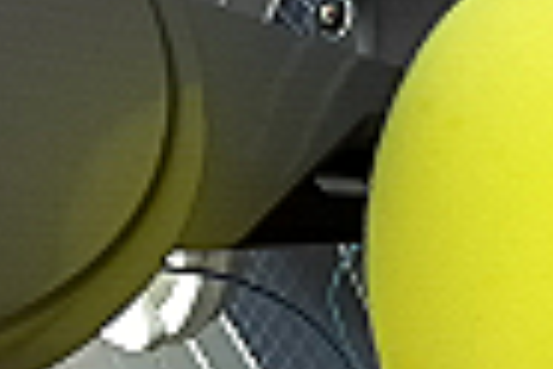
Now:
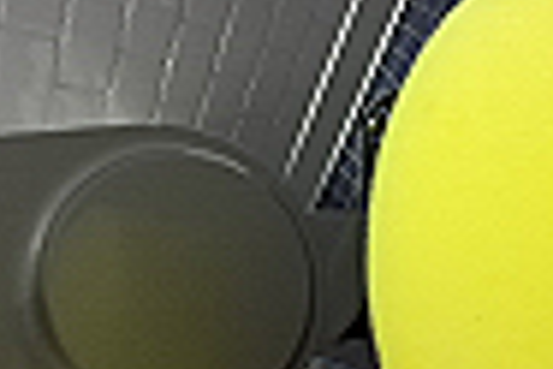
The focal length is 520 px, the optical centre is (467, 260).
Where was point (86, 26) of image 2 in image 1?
out of view
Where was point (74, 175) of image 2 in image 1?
out of view
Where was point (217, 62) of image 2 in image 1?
out of view
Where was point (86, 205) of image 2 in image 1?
out of view
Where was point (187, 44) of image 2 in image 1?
out of view
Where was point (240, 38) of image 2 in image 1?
out of view
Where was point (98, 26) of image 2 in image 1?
out of view
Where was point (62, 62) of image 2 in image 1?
out of view
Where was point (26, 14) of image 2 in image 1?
out of view
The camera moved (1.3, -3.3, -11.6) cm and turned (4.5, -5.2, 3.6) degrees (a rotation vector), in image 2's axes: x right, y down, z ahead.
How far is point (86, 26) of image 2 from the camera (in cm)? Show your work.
Match in image 1: out of view, so can't triangulate
Depth ≈ 95.7 cm
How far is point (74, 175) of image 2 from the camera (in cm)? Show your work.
Match in image 1: out of view, so can't triangulate
Depth ≈ 18.6 cm
